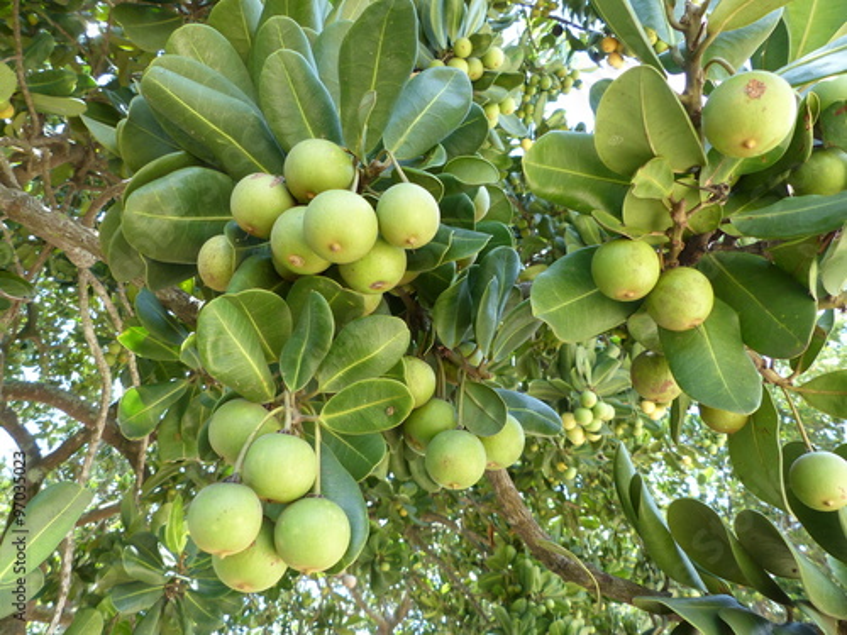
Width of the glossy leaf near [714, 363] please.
Approximately 5.5 centimeters

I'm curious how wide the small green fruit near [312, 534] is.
Approximately 3.6 centimeters

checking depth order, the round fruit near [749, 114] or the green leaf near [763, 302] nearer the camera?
The round fruit

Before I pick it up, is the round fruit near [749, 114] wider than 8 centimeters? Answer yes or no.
No

